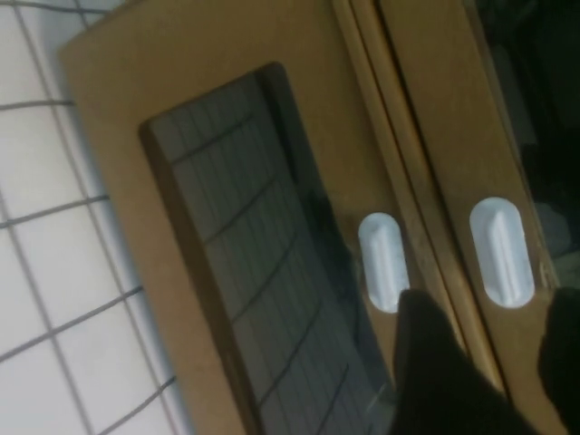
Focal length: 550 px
The depth of pixel column 141, row 72 exceeds that of pixel column 514, row 151 by 2 inches.
The distance of pixel column 193, row 420 from pixel column 402, row 35 is about 8 inches.
In camera coordinates, pixel column 402, row 35 has a depth of 7 inches.
distance from pixel column 141, row 72 to pixel column 265, row 421 is roughly 6 inches
In this image, the depth of pixel column 265, row 421 is roughly 10 inches.
The z-distance from the camera to pixel column 152, row 360 is 10 inches.
